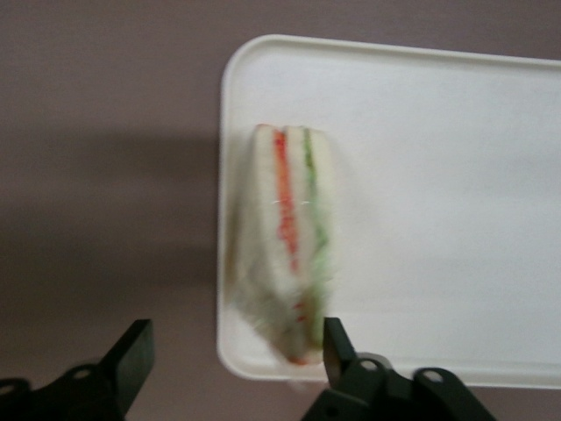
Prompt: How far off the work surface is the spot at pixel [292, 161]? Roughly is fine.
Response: 7 centimeters

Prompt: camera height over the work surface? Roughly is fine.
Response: 25 centimeters

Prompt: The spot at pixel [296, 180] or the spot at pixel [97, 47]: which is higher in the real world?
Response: the spot at pixel [296, 180]

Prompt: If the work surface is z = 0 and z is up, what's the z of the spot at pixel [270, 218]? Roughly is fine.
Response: 9 centimeters

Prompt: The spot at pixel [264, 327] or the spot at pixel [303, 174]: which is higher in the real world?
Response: the spot at pixel [264, 327]

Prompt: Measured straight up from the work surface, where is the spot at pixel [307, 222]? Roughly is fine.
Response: 9 centimeters

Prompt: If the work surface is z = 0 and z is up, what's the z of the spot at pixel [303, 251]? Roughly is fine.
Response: 9 centimeters

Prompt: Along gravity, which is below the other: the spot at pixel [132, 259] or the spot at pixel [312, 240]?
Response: the spot at pixel [132, 259]

